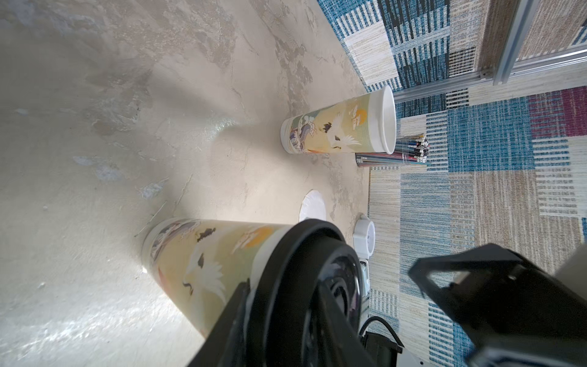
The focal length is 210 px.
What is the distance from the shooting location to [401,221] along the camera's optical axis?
2.445ft

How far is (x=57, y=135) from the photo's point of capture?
147 mm

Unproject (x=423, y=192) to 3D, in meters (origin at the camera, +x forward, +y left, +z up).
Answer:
(0.721, -0.493, -0.048)

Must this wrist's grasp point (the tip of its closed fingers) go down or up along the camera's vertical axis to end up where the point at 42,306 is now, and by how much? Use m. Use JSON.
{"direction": "down", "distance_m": 0.034}

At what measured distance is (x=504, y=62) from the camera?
0.574 meters

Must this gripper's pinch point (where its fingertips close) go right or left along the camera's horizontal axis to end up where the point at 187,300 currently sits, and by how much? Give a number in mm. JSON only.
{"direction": "left", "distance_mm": 53}

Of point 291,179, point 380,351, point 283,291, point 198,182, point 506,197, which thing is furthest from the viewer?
point 506,197

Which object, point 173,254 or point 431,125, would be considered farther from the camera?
point 431,125

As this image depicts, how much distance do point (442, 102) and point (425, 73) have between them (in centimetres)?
13.1

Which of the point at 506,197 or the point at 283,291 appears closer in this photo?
the point at 283,291

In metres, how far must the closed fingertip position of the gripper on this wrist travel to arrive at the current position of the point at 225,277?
0.028

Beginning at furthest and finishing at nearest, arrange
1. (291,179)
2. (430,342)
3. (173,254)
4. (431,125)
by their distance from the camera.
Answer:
(431,125)
(430,342)
(291,179)
(173,254)

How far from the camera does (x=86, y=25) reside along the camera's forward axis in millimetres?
158

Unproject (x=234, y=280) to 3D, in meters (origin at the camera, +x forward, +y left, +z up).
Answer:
(0.092, 0.022, -0.043)

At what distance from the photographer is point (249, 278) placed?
87 millimetres

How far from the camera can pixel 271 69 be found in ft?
1.037

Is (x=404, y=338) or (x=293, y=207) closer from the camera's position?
(x=293, y=207)

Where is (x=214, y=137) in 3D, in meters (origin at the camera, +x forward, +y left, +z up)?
(0.243, 0.081, 0.045)

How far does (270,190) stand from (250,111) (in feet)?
0.366

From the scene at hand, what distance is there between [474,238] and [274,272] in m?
0.798

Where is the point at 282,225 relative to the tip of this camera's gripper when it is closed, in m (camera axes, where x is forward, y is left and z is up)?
(0.012, 0.001, 0.027)

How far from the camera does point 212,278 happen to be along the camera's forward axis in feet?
0.334

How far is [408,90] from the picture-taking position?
759 millimetres

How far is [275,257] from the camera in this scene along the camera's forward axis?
84 mm

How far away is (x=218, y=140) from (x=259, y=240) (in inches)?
7.00

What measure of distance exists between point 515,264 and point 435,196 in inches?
25.89

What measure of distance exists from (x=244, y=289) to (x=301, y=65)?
38.4 centimetres
